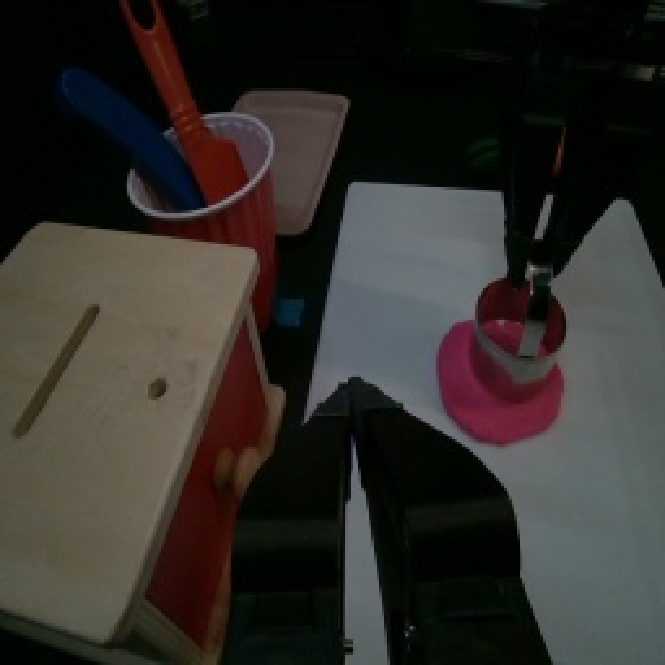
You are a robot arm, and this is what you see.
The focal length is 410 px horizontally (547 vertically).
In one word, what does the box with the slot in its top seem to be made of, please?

Wood

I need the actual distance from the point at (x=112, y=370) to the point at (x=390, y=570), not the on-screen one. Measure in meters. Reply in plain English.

~0.140 m

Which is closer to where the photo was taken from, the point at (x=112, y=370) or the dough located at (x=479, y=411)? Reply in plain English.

Closer: the point at (x=112, y=370)

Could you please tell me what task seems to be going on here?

Cutting pink dough

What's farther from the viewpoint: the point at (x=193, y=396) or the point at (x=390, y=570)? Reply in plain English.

The point at (x=193, y=396) is farther.

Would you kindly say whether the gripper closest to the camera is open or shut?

The gripper's fingertips are shut.

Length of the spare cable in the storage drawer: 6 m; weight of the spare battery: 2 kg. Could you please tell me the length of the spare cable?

6 m

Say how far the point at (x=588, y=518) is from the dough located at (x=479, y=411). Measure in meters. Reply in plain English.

0.076 m or so.

